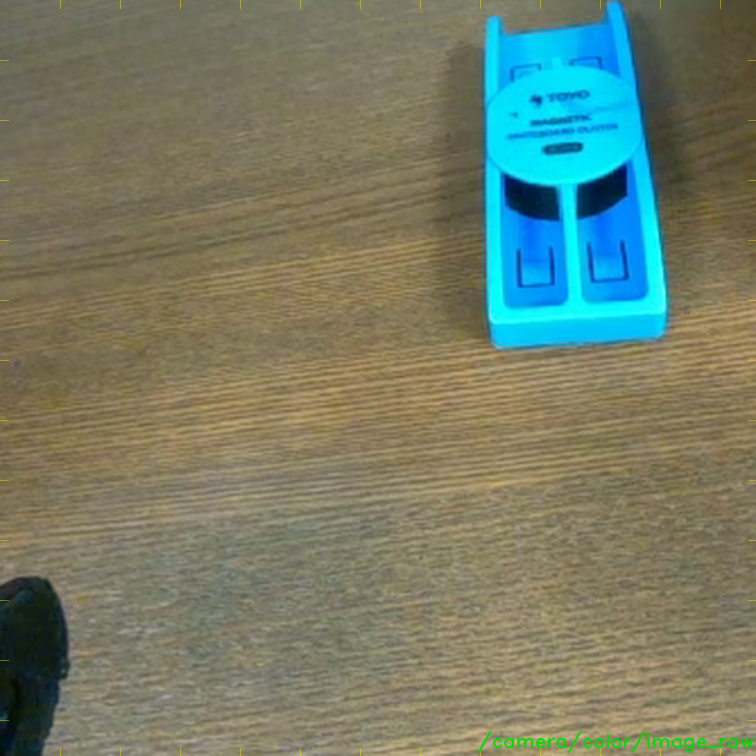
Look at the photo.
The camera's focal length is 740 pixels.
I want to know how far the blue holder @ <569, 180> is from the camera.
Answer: It's 230 mm away.
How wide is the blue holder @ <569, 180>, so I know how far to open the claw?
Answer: Probably around 52 mm.
